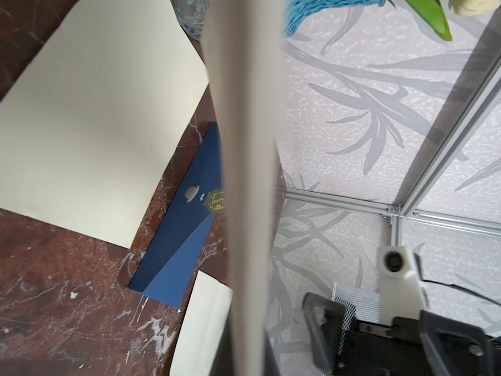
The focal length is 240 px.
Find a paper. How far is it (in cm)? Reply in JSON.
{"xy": [66, 157], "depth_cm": 17.4}
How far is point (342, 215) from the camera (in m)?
0.879
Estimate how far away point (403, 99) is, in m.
0.491
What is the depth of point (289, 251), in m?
0.870
